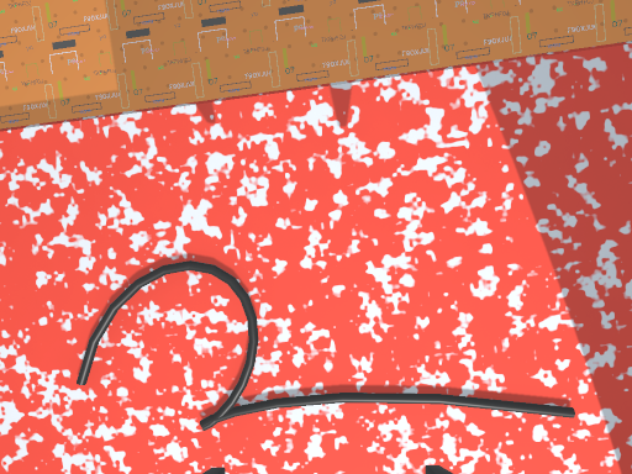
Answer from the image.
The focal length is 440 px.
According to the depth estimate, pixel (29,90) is 1.056 meters from the camera.
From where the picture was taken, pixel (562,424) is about 0.261 meters away.
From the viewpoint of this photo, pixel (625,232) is 0.250 meters away.
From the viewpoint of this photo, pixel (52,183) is 0.268 meters away.
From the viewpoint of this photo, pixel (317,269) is 0.262 meters away.
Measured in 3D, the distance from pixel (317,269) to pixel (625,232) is 0.175 meters.
